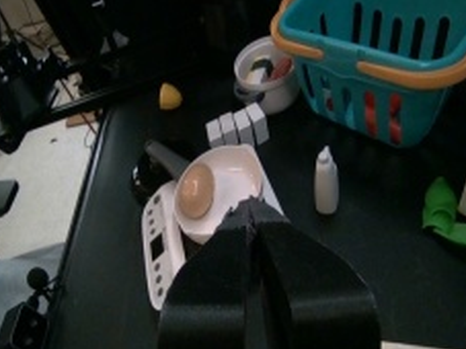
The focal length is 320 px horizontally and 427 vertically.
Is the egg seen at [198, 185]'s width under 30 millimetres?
No

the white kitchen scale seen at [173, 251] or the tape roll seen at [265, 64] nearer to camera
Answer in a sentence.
When the white kitchen scale seen at [173, 251] and the tape roll seen at [265, 64] are compared by distance to the camera, the closer is the white kitchen scale.

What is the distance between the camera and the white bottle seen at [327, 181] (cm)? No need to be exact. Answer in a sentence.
The camera sees the white bottle seen at [327, 181] at a depth of 38 centimetres.

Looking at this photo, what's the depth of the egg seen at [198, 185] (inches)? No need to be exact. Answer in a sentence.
The z-distance from the camera to the egg seen at [198, 185] is 15 inches.

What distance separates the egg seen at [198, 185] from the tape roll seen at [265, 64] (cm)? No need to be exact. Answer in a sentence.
The direct distance between the egg seen at [198, 185] and the tape roll seen at [265, 64] works out to 23 centimetres.

